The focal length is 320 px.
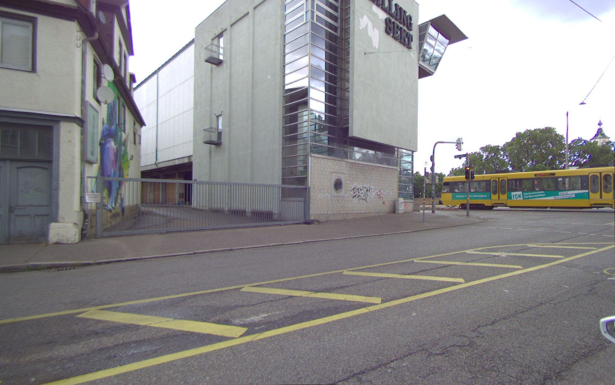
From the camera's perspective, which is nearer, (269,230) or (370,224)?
(269,230)

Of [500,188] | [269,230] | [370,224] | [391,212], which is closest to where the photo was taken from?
[269,230]

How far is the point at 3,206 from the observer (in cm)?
898

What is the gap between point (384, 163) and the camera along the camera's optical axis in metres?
23.0

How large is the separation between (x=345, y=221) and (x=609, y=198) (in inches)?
897

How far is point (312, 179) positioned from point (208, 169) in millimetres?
11370

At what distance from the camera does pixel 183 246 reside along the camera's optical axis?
363 inches

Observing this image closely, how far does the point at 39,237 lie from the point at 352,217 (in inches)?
562

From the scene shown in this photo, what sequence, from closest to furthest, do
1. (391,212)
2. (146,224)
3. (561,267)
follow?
(561,267) < (146,224) < (391,212)

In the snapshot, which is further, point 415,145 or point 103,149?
point 415,145

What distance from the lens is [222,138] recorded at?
79.0ft

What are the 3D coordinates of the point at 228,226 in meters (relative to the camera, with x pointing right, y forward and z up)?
(-3.60, 13.89, -1.35)

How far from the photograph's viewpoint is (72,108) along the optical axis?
31.3 ft

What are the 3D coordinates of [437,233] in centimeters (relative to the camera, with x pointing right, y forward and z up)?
(489, 1208, -142)

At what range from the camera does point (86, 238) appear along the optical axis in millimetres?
9868

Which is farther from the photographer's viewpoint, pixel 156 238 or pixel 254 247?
pixel 156 238

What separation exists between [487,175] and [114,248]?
106 feet

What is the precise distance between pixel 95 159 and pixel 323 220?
10.7m

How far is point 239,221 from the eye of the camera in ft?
54.1

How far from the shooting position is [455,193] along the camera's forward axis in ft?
110

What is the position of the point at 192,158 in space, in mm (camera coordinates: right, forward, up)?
(-10128, 27361, 3072)

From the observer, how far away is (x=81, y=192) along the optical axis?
10.1 m

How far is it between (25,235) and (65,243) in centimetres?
148
